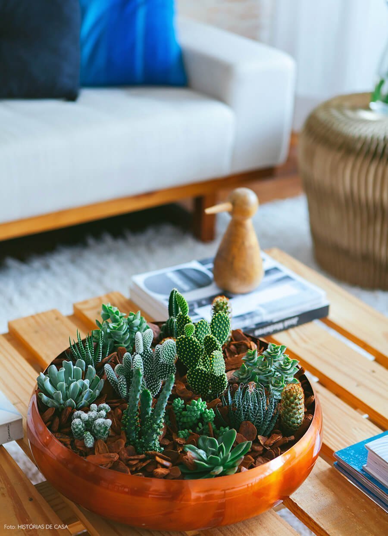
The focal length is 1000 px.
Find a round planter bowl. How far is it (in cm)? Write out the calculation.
Position in the image: (173, 494)
Endpoints: (46, 478), (297, 486)
Span in pixels = sqrt((297 - 46)^2 + (486 - 478)^2) = 251 px
Real span: about 31.6 cm
Depth = focal length * real span / span in pixels = 1000 * 31.6 / 251 = 125.9 cm
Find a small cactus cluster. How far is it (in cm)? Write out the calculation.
Position in the image: (145, 415)
Endpoints: (141, 453), (142, 371)
Span in pixels = sqrt((142 - 141)^2 + (453 - 371)^2) = 82 px
Real span: about 10.5 cm
Depth = focal length * real span / span in pixels = 1000 * 10.5 / 82 = 128.0 cm
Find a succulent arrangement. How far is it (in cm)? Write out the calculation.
Position in the image: (174, 396)
Endpoints: (39, 390), (311, 402)
Span in pixels = sqrt((311 - 39)^2 + (402 - 390)^2) = 272 px
Real span: about 36.7 cm
Depth = focal length * real span / span in pixels = 1000 * 36.7 / 272 = 134.9 cm
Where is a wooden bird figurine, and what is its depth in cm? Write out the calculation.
Position in the image: (238, 245)
Endpoints: (237, 293), (239, 188)
Span in pixels = sqrt((239 - 237)^2 + (293 - 188)^2) = 105 px
Real span: about 18.6 cm
Depth = focal length * real span / span in pixels = 1000 * 18.6 / 105 = 177.1 cm
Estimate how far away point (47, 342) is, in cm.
168.9
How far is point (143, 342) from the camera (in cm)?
140.3
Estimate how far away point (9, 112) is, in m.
2.521
